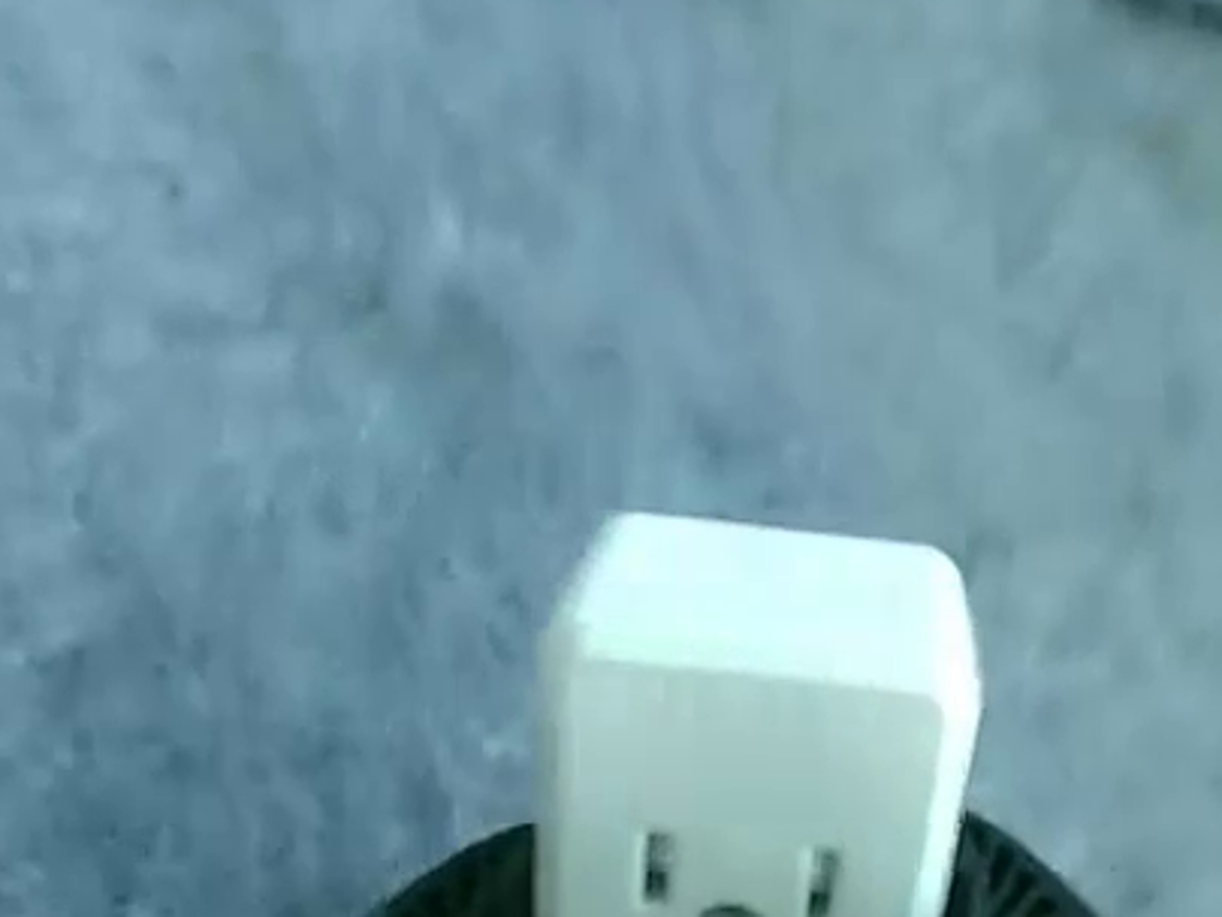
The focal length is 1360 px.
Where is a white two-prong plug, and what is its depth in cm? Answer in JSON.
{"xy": [761, 695], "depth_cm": 9.8}
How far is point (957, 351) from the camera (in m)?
0.186
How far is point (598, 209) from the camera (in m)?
0.173
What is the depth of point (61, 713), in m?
0.138
